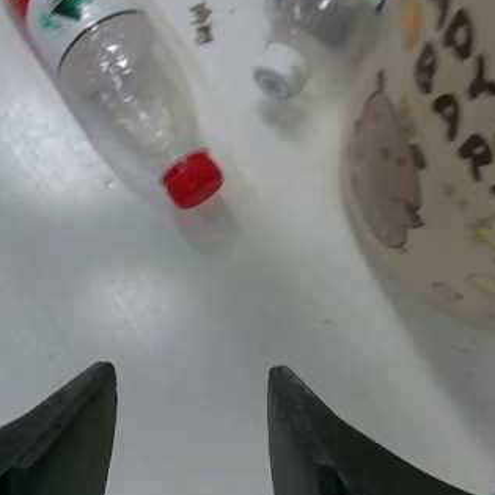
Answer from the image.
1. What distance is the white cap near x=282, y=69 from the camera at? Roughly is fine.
0.34 metres.
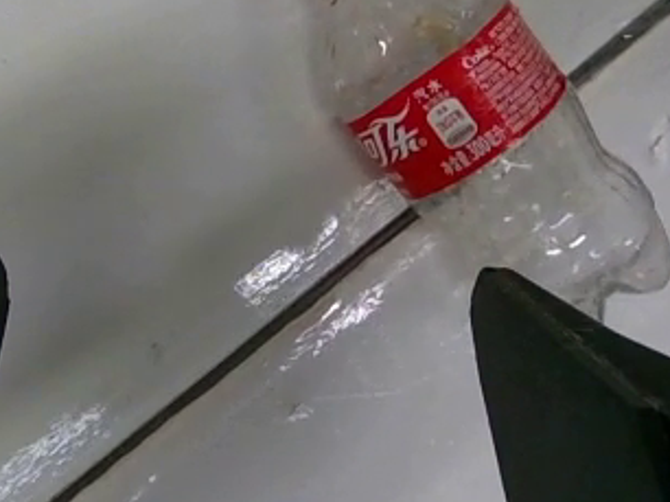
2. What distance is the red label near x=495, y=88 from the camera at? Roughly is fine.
0.24 metres.
